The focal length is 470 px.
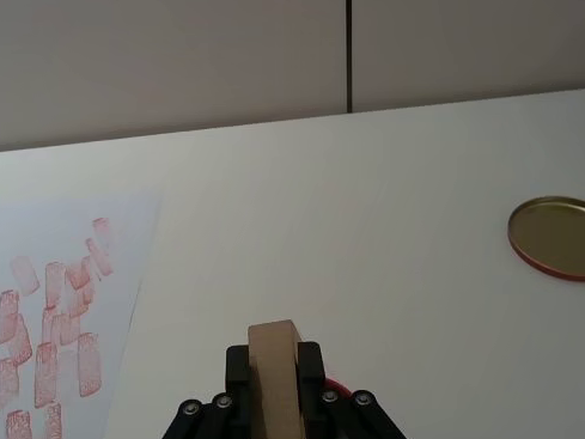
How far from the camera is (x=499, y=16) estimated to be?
1.148 feet

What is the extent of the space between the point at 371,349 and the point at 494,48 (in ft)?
0.830

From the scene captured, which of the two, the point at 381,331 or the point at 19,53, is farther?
the point at 19,53

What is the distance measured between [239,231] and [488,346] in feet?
0.547

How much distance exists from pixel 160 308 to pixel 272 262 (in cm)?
7.5

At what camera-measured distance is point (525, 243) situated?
29.1 cm

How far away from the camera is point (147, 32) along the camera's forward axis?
0.349m

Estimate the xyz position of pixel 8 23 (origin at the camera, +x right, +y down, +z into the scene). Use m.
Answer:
(-0.211, -0.146, 0.340)

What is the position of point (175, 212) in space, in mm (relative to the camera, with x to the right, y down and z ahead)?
(-86, -5, 339)

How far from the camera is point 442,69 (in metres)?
0.379

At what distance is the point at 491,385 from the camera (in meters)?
0.236

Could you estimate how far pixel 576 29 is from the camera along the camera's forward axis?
0.359m

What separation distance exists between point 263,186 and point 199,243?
0.067m

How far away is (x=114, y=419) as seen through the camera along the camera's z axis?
0.781 ft

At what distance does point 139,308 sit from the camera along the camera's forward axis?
285 millimetres

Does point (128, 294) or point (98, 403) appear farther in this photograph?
point (128, 294)

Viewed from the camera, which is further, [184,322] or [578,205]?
[578,205]

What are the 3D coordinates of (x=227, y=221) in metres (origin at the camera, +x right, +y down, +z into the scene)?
(-0.046, 0.002, 0.329)

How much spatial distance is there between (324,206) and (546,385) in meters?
0.167

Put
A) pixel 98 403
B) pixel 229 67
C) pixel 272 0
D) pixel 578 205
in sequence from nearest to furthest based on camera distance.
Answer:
1. pixel 98 403
2. pixel 578 205
3. pixel 272 0
4. pixel 229 67

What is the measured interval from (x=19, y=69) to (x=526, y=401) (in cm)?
41.5

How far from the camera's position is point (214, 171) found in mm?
366

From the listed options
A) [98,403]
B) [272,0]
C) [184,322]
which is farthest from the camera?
[272,0]
